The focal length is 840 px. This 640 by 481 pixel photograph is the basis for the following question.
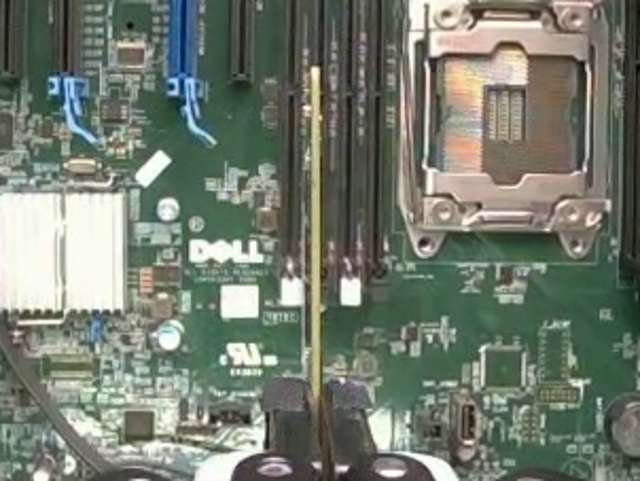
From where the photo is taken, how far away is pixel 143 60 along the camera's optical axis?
0.955 feet

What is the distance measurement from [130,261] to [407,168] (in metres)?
0.105

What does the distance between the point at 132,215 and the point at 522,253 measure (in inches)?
5.60

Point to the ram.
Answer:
[314,191]

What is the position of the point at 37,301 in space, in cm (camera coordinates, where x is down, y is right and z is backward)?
(2.1, -9.9, -29.1)

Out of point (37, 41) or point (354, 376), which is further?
point (354, 376)

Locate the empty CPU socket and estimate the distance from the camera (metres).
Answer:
(503, 117), 0.302 metres

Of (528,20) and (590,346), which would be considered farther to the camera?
(590,346)

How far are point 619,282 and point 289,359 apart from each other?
0.125 metres

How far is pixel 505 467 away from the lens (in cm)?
32.1

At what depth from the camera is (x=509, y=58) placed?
0.982ft

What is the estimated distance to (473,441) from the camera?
1.015 ft

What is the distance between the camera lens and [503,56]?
0.981 feet

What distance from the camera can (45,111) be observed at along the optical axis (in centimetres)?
29.1

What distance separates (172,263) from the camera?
0.301m

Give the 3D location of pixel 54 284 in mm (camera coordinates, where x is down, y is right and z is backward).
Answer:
(15, -93, -291)

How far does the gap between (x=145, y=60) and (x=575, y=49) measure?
15.4cm

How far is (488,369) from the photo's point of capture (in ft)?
1.036
